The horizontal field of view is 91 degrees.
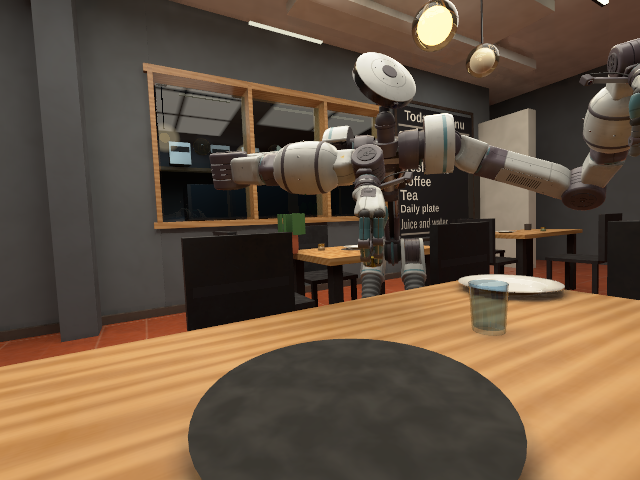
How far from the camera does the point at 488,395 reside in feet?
1.068

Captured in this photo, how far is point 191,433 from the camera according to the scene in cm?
28.5

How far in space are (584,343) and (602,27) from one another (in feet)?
19.368

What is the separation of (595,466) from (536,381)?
146 millimetres

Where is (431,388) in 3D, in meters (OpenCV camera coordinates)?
(0.121, 0.161, 0.343)

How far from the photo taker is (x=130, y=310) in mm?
3348

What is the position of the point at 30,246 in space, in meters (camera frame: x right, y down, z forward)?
(-2.691, 0.060, 2.942)

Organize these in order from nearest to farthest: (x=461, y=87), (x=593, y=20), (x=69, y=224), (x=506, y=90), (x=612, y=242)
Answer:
1. (x=612, y=242)
2. (x=69, y=224)
3. (x=593, y=20)
4. (x=461, y=87)
5. (x=506, y=90)

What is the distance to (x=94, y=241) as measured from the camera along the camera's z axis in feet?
9.984

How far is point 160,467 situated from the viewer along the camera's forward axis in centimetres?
28.5

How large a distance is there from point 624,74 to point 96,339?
360.9 cm

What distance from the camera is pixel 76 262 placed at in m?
2.792

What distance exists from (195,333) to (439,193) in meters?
5.550

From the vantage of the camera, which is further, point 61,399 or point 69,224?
point 69,224

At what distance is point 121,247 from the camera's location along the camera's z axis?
3.292m

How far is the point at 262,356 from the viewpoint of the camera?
44.4cm

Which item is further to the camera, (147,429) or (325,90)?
(325,90)

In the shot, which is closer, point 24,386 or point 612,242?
point 24,386

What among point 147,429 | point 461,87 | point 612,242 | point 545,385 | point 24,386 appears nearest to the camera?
point 147,429

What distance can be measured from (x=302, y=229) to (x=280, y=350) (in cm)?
184.2

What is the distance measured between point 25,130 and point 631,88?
4.111m

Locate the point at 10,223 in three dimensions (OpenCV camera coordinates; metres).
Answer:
(-2.806, -0.150, 2.870)

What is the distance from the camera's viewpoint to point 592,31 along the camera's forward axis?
171.76 inches
